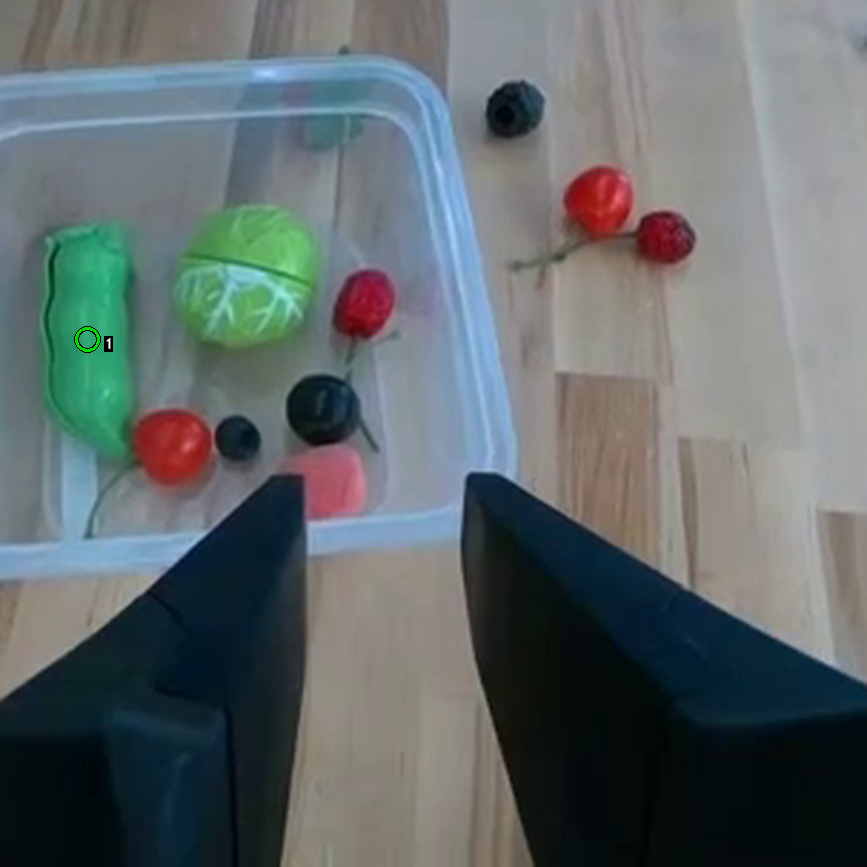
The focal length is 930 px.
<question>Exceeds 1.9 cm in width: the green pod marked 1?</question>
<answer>yes</answer>
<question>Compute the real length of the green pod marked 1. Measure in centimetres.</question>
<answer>8.0 cm</answer>
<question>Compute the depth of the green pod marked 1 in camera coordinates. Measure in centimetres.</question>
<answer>31.6 cm</answer>
